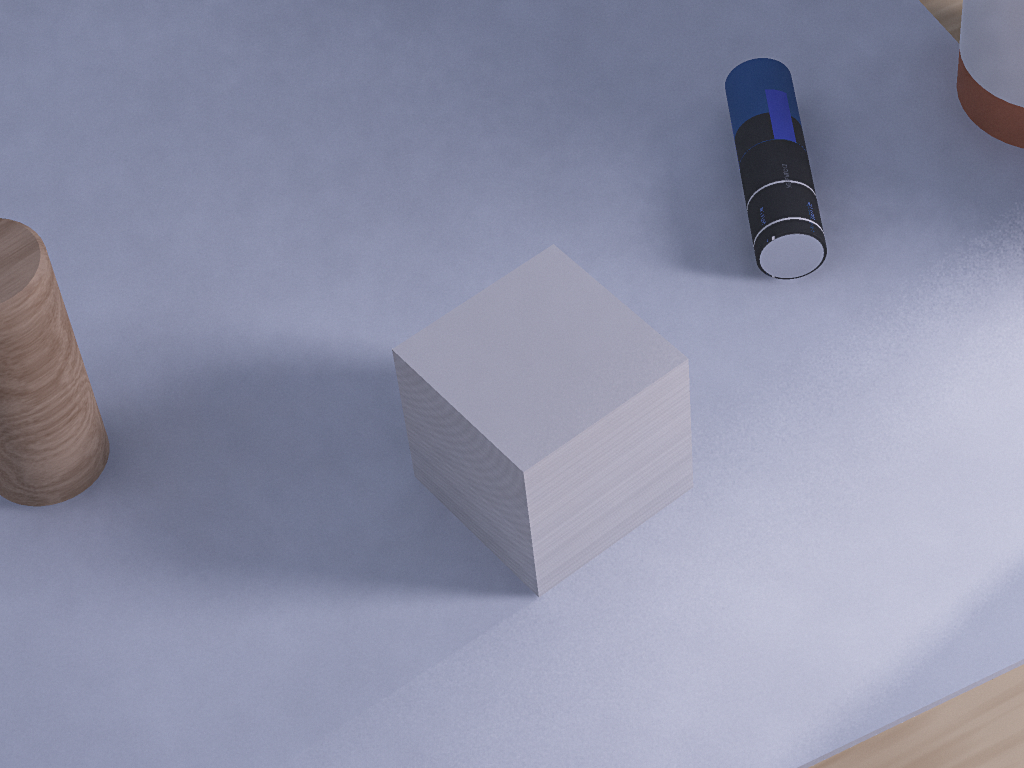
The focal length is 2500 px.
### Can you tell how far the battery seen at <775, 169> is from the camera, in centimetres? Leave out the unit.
64.6

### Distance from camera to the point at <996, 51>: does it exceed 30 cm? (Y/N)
Y

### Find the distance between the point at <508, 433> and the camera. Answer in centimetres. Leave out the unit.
55.8

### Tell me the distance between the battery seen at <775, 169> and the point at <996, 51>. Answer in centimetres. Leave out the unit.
6.6

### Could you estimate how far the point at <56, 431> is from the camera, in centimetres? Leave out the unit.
59.8

